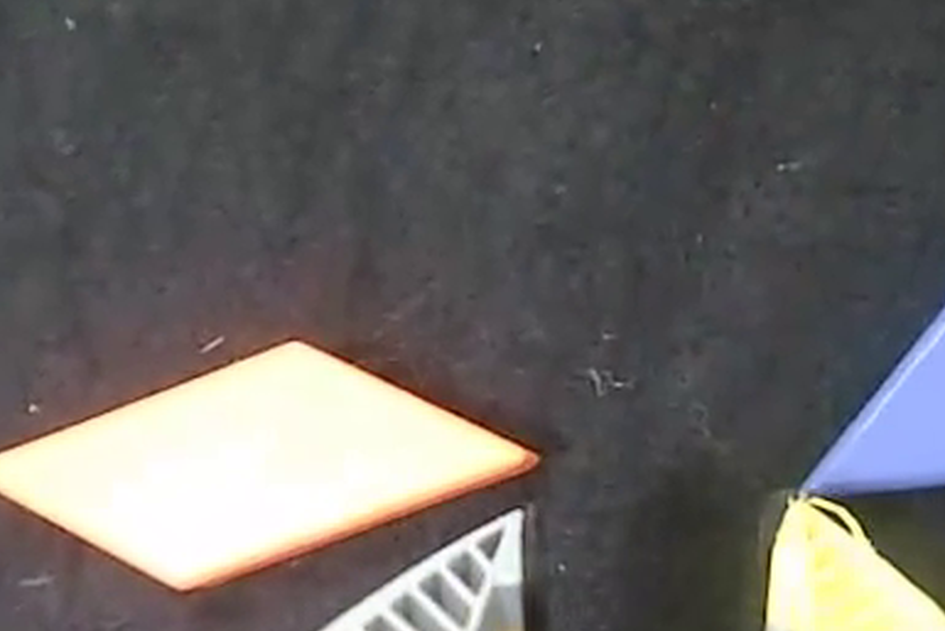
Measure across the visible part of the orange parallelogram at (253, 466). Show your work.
True size: about 2.8 cm
Opposite edges: (218, 369), (286, 556)
Apparent size = sqrt((286 - 218)^2 + (556 - 369)^2) = 199 px
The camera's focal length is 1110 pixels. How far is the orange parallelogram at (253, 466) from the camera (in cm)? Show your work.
Distance from the camera = focal length * true size / apparent size = 1110 * 2.8 / 199 = 15.6 cm
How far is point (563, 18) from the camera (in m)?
0.157
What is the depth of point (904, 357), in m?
0.145
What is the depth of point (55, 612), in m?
0.163
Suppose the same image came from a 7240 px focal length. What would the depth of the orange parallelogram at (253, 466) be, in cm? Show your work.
Distance from the camera = focal length * true size / apparent size = 7240 * 2.8 / 199 = 101.9 cm
